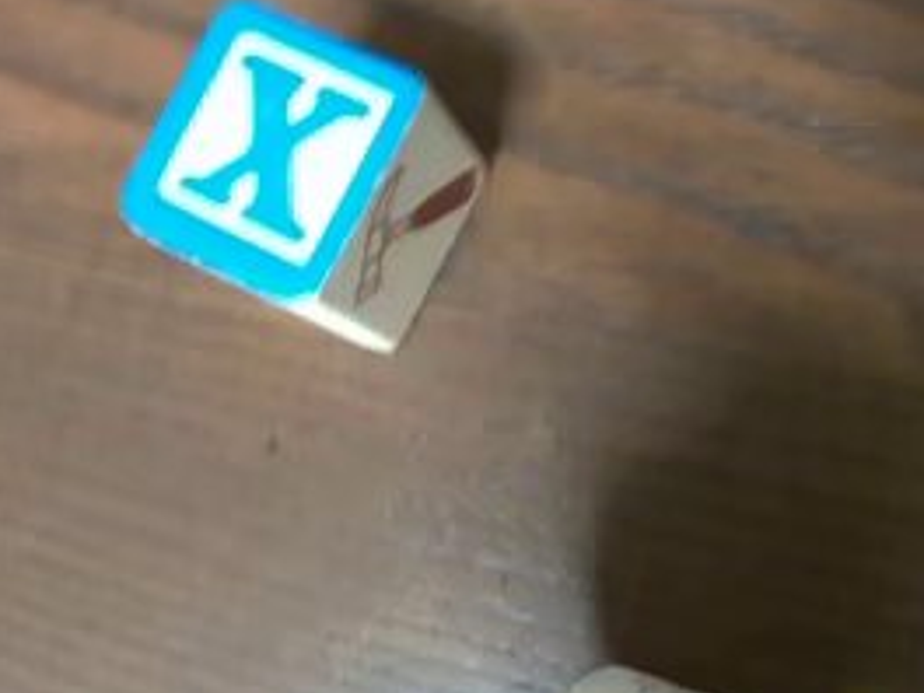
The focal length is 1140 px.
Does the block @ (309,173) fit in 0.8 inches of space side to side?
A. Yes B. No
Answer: B.
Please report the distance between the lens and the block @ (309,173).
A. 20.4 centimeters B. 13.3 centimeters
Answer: B.
